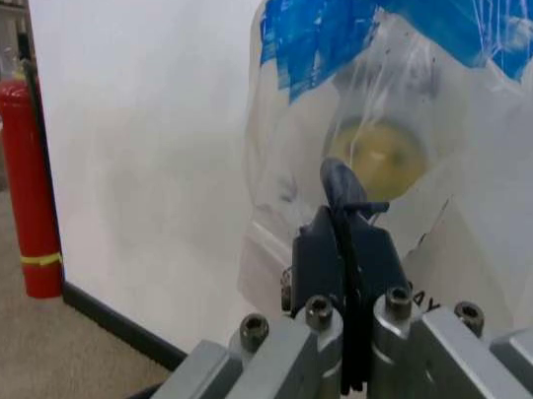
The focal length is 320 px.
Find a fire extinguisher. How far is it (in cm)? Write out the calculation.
Pixel: (28, 178)
Edge pixels: (10, 192), (49, 185)
Apparent span = √((49 - 10)² + (192 - 185)²) = 40 px
Real span ≈ 9.5 cm
Depth = focal length · real span / apparent span = 320 · 9.5 / 40 = 76.0 cm
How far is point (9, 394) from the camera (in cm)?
61.8
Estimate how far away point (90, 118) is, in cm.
67.2
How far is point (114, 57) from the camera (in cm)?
60.7
